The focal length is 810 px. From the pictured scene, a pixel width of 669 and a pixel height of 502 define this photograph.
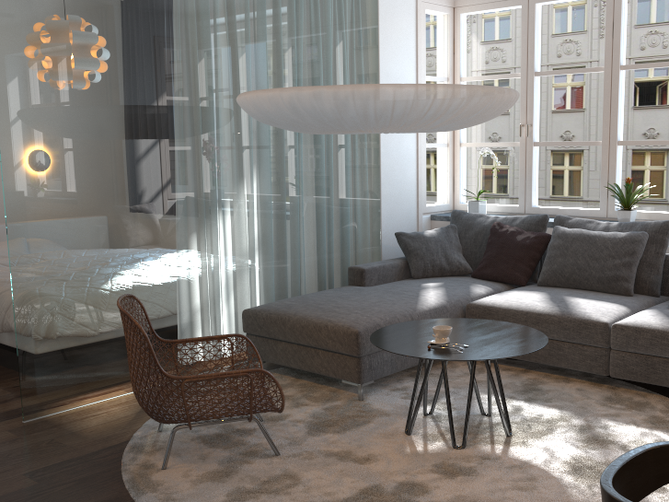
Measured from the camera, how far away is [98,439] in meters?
3.96

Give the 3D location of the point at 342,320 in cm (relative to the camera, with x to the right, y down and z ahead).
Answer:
(5, 39, 454)

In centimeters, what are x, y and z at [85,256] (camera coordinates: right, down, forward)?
(-133, 3, 443)

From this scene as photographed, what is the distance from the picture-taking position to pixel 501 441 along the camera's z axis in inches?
147

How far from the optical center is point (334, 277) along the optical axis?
5.87 m

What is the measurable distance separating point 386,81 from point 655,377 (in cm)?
301

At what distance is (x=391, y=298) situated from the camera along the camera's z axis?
16.5 feet

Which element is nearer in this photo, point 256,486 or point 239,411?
point 256,486

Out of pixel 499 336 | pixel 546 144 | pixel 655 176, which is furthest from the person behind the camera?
pixel 655 176

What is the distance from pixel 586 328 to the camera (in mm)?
4478

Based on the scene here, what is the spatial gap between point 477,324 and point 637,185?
6069 centimetres

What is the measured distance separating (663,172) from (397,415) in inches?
2371

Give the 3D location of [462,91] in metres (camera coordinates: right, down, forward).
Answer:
(0.58, -0.72, 3.67)

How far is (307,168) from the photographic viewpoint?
18.4 feet

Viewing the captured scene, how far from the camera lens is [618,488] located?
1.76 metres

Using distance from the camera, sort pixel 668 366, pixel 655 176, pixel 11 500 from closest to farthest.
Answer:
pixel 11 500 < pixel 668 366 < pixel 655 176

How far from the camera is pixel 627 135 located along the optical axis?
6089 cm

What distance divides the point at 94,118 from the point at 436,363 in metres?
2.49

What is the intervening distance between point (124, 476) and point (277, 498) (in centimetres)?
72

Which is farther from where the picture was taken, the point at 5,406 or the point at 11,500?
the point at 5,406

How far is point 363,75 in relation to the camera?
594 centimetres

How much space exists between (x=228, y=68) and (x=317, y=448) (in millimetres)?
2473

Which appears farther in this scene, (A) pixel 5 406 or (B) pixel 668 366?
(A) pixel 5 406
